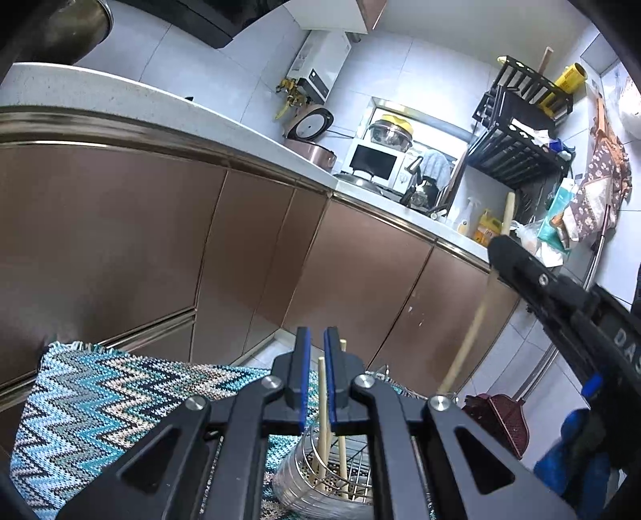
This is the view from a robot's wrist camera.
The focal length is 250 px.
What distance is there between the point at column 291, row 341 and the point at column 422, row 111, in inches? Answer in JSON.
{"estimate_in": 61.9}

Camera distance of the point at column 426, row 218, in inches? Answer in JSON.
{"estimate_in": 33.2}

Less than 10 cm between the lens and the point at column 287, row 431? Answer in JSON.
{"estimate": true}

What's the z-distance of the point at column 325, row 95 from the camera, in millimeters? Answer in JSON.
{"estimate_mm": 1261}

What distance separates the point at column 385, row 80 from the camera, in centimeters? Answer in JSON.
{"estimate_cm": 125.0}

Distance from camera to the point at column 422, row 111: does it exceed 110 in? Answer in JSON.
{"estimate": false}

